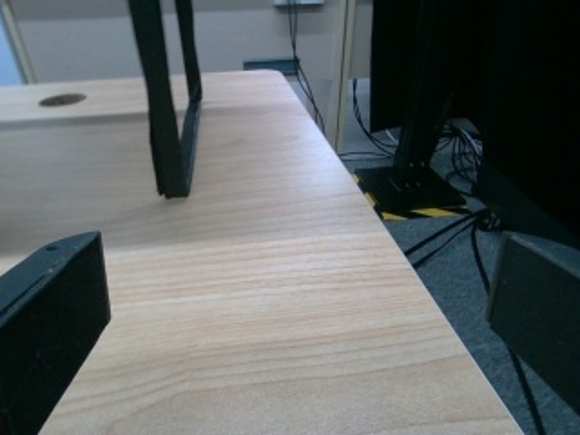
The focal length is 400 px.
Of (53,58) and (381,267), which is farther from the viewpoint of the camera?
(53,58)

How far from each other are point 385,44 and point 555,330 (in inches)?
52.47

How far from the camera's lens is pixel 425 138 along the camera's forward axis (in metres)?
1.34

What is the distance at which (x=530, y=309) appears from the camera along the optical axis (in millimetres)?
81

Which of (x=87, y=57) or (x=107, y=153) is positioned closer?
(x=107, y=153)

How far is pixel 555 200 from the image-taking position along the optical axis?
3.475ft

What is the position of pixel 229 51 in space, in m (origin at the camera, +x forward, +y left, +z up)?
(1.404, 0.220, 0.597)

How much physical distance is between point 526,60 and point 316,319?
1140 mm

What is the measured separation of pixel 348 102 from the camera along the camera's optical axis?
5.203 feet

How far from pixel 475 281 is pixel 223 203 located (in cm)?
98.6

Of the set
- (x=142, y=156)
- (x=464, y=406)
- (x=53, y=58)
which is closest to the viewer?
(x=464, y=406)

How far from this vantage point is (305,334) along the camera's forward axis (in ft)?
0.57

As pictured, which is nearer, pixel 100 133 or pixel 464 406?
pixel 464 406

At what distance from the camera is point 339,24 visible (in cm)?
142.1

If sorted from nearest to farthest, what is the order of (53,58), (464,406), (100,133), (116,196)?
1. (464,406)
2. (116,196)
3. (100,133)
4. (53,58)

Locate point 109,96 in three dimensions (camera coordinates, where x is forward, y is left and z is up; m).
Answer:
(0.468, 0.222, 0.148)

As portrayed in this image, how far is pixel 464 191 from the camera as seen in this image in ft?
4.72

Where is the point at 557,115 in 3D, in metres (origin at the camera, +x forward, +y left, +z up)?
(1.005, -0.651, 0.250)

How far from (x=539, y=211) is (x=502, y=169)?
16.5 centimetres

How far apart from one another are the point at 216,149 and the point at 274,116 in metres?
0.09

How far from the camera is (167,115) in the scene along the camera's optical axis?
0.791 feet

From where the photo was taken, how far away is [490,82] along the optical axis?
1.18 meters

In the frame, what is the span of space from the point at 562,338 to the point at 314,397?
9.5 cm
